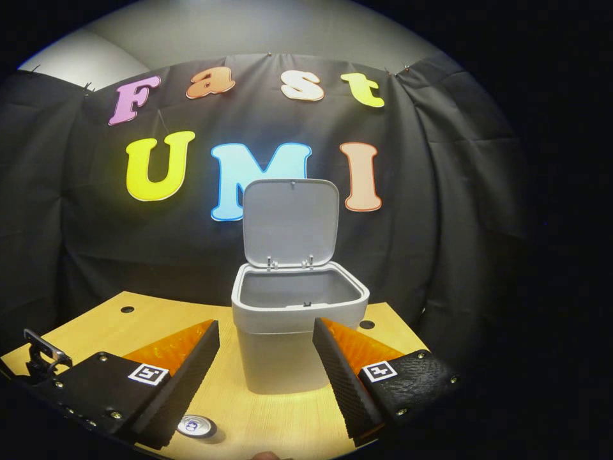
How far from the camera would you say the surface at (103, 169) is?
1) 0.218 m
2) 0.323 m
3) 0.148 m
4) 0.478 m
4
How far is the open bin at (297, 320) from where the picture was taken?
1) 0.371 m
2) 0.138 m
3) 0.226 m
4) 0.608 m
3
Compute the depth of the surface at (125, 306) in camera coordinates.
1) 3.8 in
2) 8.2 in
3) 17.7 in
3
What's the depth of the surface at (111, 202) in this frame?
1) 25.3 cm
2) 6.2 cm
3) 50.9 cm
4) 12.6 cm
3
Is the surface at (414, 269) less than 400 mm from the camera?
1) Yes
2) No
2
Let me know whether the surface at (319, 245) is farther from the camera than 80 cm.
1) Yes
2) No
2
